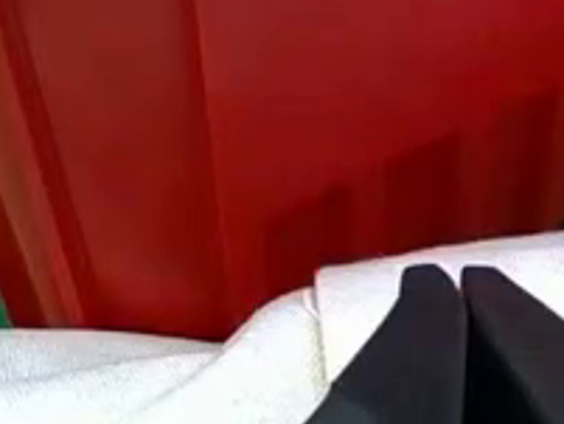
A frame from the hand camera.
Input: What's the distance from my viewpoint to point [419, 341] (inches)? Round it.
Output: Approximately 3 in.
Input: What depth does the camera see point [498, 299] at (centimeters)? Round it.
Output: That's 9 cm.
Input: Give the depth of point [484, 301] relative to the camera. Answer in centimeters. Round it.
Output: 9 cm or so.
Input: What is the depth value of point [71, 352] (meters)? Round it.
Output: It's roughly 0.18 m from the lens.
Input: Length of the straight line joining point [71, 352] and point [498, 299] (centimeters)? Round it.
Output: Just about 11 cm.
